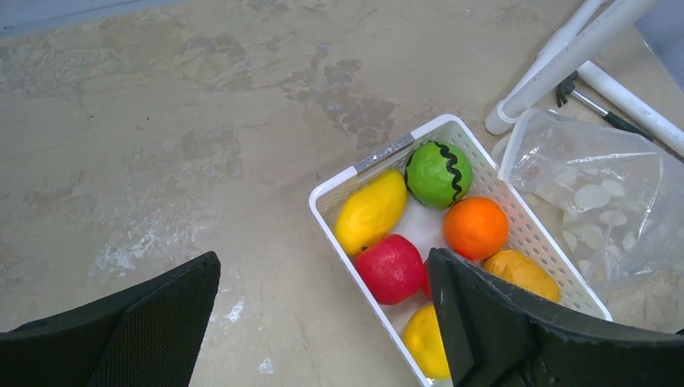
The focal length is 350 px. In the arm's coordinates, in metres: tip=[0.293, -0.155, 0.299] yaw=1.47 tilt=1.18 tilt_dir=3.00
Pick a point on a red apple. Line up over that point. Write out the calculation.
Red apple: at (388, 265)
Spot straight below the gripper: (313, 294)
Gap right in the image ≈ 0.076 m
Gap up in the image ≈ 0.025 m
Image right, in the arm's axes = (cos(yaw), sin(yaw)) = (cos(1.47), sin(1.47)) = (0.101, 0.995)
Image up, in the arm's axes = (-sin(yaw), cos(yaw)) = (-0.995, 0.101)
Move = gap right × image right + gap up × image up = 0.076 × (0.101, 0.995) + 0.025 × (-0.995, 0.101) = (-0.017, 0.078) m
Target = tip + move = (0.293, -0.155) + (-0.017, 0.078) = (0.276, -0.077) m
Distance to move = √((-0.017)² + 0.078²) = 0.080 m
Lined up before the move (within 0.02 m)? 0.080 ≥ 0.02, so no
